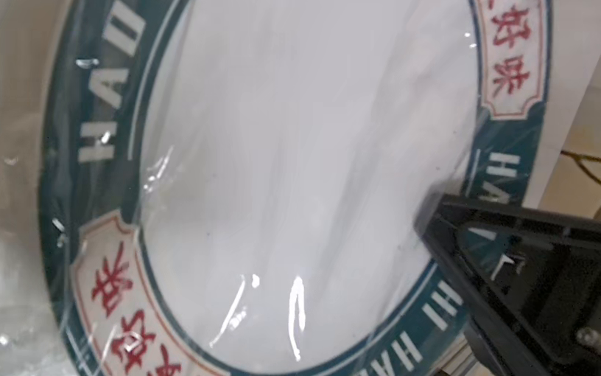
Operator: Which sits further from the lens, the point at 247,172 or the point at 535,131?
Robot: the point at 535,131
Operator: Estimate how far from the lens the point at 384,217 is. (Unit: mm)
Robot: 202 mm
Operator: Estimate how far from the lens the point at 521,44 is. (Unit: mm)
Robot: 221 mm
Operator: Estimate the distance between the camera and the point at 195,214. (Unit: mm)
Robot: 127 mm
